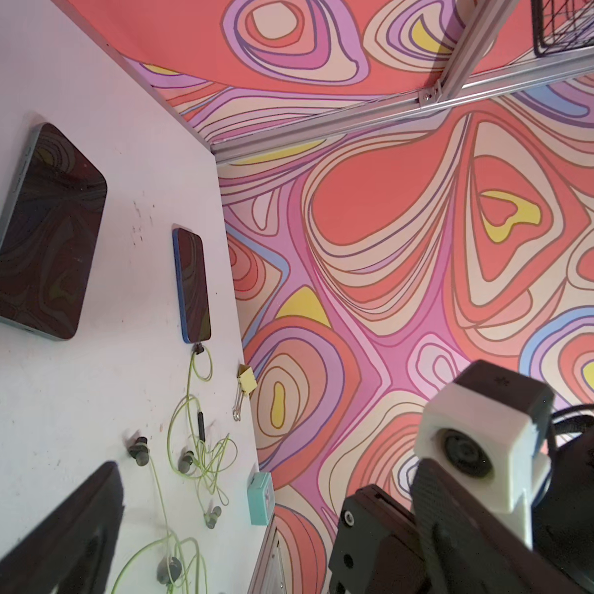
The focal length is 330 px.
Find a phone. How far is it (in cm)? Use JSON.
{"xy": [38, 267], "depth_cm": 23.2}
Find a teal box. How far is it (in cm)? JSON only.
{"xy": [262, 487], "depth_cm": 58.7}
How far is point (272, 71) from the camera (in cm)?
50.0
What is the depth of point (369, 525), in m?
0.164
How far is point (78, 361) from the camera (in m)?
0.262
